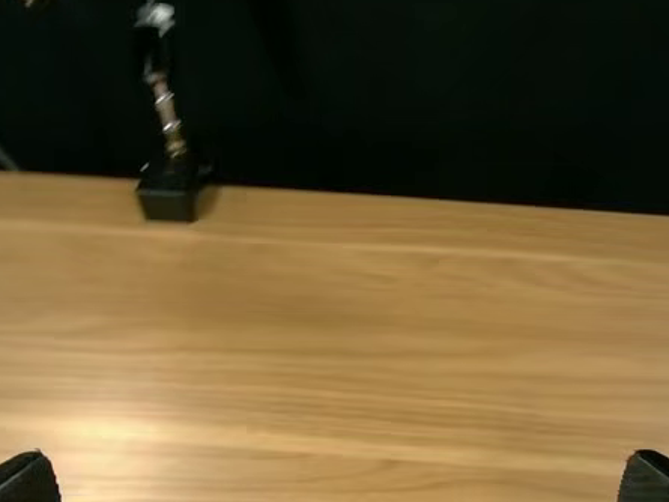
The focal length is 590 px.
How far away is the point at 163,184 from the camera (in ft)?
1.613

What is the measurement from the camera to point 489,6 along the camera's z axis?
1.648 ft

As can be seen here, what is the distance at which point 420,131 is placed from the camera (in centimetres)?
59.5

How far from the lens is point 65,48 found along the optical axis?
53.4cm

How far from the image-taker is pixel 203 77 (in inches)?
22.29

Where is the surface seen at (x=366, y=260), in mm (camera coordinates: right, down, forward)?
(26, 8, 479)

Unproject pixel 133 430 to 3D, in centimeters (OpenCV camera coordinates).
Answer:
(-13.5, 12.0, 38.5)

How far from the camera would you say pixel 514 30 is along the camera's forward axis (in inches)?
20.33

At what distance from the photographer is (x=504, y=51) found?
20.94 inches

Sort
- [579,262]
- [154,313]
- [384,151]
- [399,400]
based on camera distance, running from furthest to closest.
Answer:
[384,151] > [579,262] > [154,313] > [399,400]

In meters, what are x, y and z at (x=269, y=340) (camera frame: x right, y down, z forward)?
(-0.048, 0.066, 0.431)

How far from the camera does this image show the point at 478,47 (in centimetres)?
53.2

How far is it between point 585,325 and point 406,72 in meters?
0.278

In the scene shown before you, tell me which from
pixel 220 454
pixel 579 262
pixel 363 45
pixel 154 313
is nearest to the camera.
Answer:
pixel 220 454

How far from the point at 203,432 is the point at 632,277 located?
35.1cm

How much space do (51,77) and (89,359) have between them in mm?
292

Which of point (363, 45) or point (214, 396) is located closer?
point (214, 396)

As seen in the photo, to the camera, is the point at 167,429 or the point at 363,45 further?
the point at 363,45

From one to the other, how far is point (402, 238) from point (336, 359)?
0.130 m

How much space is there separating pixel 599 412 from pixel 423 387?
4.71 inches

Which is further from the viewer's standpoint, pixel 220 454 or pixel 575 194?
pixel 575 194

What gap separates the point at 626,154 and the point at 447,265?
0.264 metres

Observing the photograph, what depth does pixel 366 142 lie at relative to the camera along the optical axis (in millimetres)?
608
